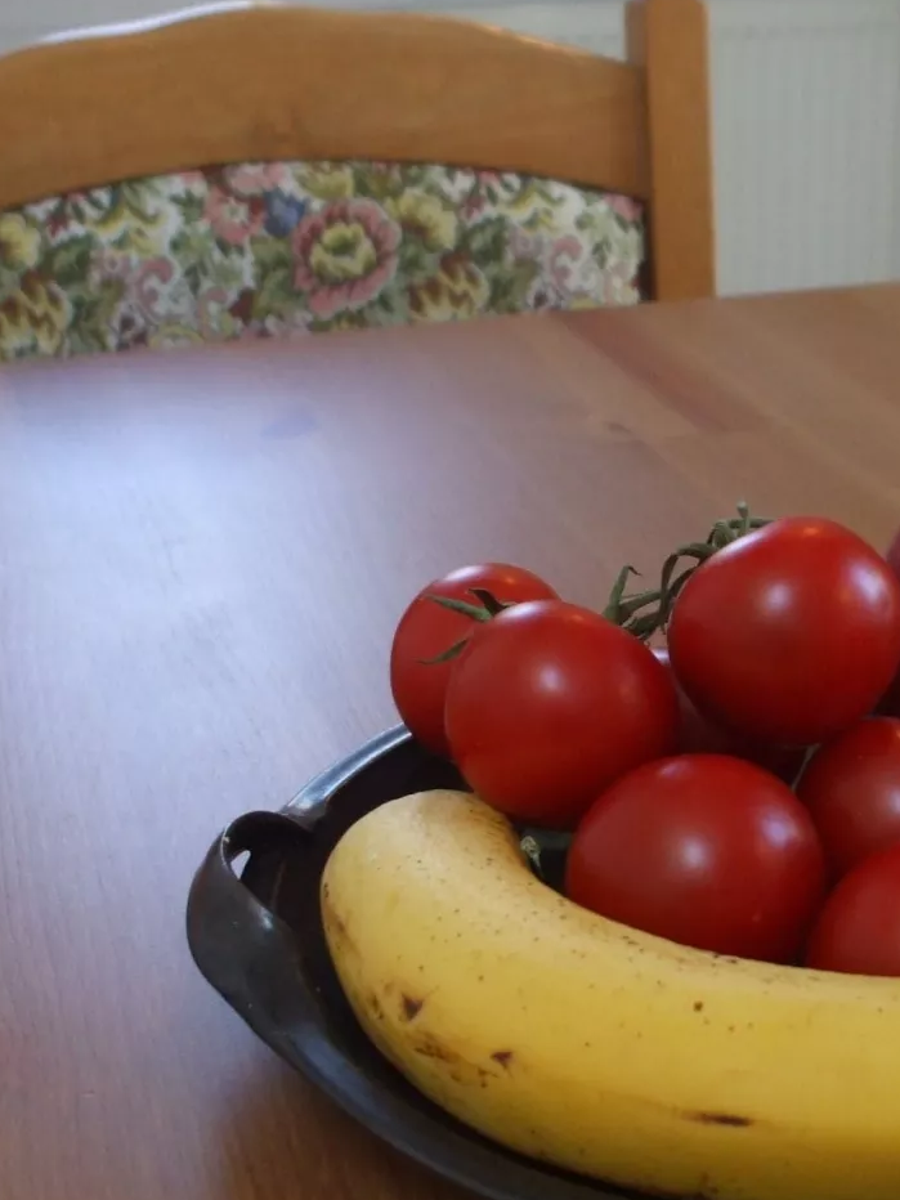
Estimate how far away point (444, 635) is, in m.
0.61
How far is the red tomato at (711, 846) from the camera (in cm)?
50.1
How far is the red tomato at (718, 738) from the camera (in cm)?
57.7
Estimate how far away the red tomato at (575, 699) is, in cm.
54.0
